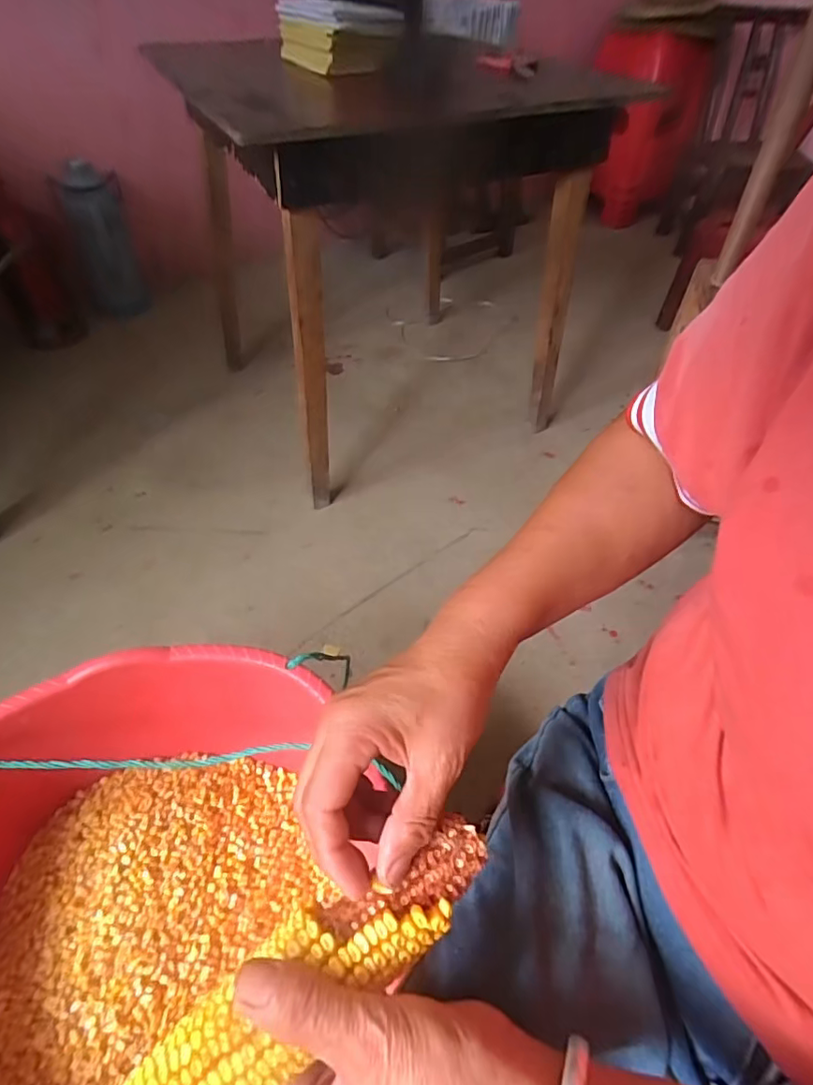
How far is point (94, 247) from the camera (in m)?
1.288
